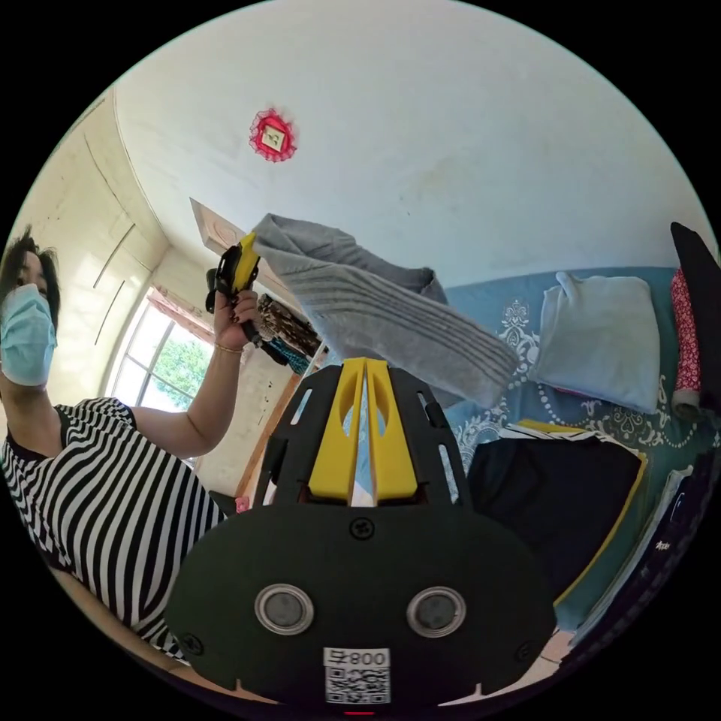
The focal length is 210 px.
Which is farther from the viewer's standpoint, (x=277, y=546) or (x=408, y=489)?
(x=408, y=489)

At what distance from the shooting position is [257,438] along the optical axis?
3.172 m

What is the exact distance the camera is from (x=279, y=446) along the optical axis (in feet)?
0.229

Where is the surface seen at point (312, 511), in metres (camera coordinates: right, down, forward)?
(-0.013, 0.038, 0.048)

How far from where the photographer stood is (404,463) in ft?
0.220

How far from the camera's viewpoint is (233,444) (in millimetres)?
3004

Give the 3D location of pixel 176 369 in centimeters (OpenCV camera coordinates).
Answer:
(-290.2, 4.7, 252.3)

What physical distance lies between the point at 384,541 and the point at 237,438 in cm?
381.2

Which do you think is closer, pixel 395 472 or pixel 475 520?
pixel 475 520

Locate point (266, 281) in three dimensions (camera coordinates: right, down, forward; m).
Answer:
(-1.078, -0.955, 2.106)

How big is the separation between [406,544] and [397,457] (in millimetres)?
31

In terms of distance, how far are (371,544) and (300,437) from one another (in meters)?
0.044

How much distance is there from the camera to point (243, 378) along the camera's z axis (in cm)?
298.2

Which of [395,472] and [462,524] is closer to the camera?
[462,524]

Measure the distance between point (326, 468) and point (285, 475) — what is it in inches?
0.55

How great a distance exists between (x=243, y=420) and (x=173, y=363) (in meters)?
1.481

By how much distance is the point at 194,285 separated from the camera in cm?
232.5

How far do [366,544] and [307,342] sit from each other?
106.77 inches

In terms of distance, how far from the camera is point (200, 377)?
2.748 meters

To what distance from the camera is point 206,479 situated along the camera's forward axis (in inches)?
110.41

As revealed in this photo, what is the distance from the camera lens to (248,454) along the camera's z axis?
3.123 meters
